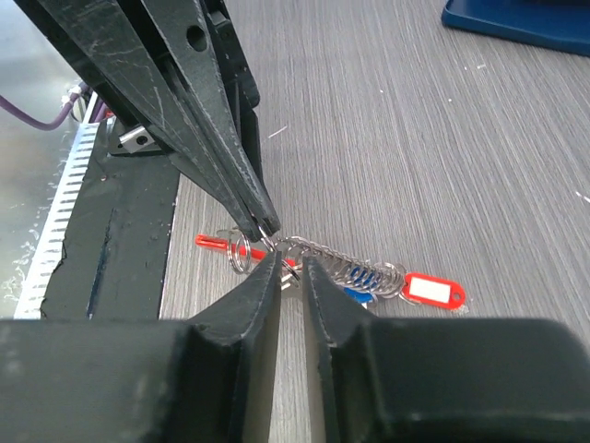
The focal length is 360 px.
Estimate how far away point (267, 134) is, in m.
0.38
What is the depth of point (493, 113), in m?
0.37
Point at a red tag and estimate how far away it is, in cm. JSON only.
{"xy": [425, 290], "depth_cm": 27.5}
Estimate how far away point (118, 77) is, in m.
0.13
